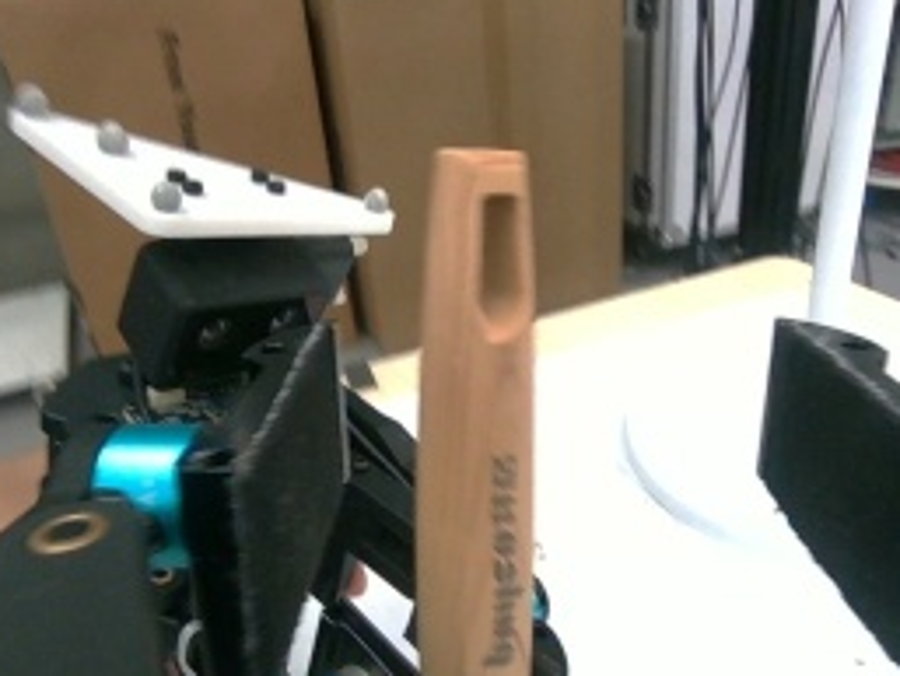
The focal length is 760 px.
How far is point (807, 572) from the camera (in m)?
0.362
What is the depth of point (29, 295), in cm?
230.9
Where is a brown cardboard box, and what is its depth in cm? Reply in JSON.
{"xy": [467, 57], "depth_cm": 169.1}
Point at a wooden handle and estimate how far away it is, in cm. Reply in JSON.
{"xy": [474, 495], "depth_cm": 13.0}
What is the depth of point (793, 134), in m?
1.358
